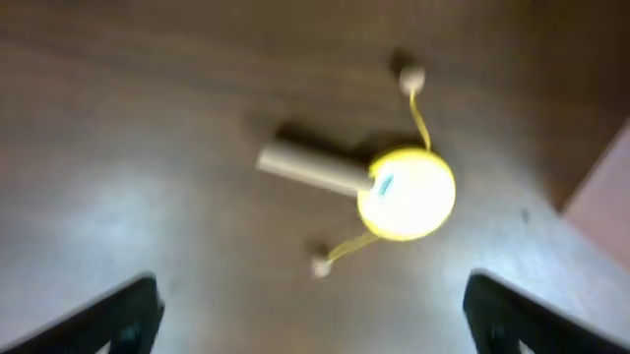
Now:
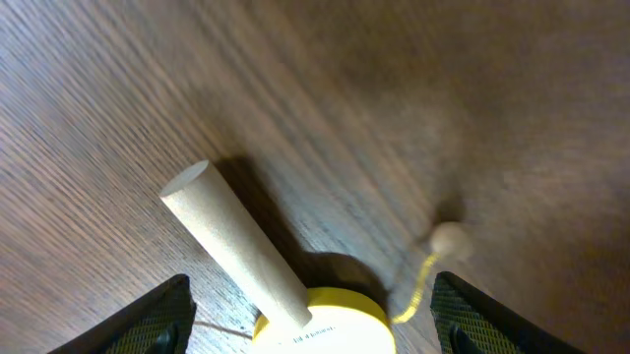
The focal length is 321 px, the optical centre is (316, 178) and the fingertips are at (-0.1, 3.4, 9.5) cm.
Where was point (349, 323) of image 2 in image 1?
[401, 165]
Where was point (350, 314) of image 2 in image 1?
[397, 160]
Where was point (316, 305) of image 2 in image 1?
[373, 170]
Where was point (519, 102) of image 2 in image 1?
out of view
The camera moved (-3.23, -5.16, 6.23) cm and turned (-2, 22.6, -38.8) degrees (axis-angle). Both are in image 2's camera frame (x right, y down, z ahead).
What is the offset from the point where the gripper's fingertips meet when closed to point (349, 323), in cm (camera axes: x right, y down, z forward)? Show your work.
In image 1: (401, 165)
Lens distortion: small
Without the rotation = (401, 165) rotated by (2, -22.6, 38.8) degrees = (275, 169)
Shift in y = 169 − 323 = -154 px
Pixels from centre = 169 − 178 = -9 px
Depth = (focal length × move down − pixels from centre × move ahead) / shift = (321 × (-5.16) − (-9) × 6.23) / (-154) = (-1656.36 − (-56.07)) / (-154) = -1600.29 / (-154) = 10.4 cm
Right of the camera = (x − centre x) × depth / focal length = (349 − 316) × 10.4 / 321 = 1.1 cm
Down from the camera = (y − centre y) × depth / focal length = (323 − 178) × 10.4 / 321 = 4.7 cm
From the fingertips = (right, down, depth) − fingertips = (1.1, 4.7, 10.4) − (-0.1, 3.4, 9.5) = (1.2, 1.3, 0.9) cm
If I closed now, would that point be between the fingertips? maybe
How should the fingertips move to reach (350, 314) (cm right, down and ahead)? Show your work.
In image 1: (397, 160)
Lens distortion: small
Without the rotation = (397, 160) rotated by (2, -22.6, 38.8) degrees = (275, 162)
Shift in y = 162 − 314 = -152 px
Pixels from centre = 162 − 178 = -16 px
Depth = (focal length × move down − pixels from centre × move ahead) / shift = (321 × (-5.16) − (-16) × 6.23) / (-152) = (-1656.36 − (-99.68)) / (-152) = -1556.68 / (-152) = 10.2 cm
Right of the camera = (x − centre x) × depth / focal length = (350 − 316) × 10.2 / 321 = 1.1 cm
Down from the camera = (y − centre y) × depth / focal length = (314 − 178) × 10.2 / 321 = 4.3 cm
From the fingertips = (right, down, depth) − fingertips = (1.1, 4.3, 10.2) − (-0.1, 3.4, 9.5) = (1.2, 0.9, 0.7) cm
If I closed now, would that point be between the fingertips? maybe
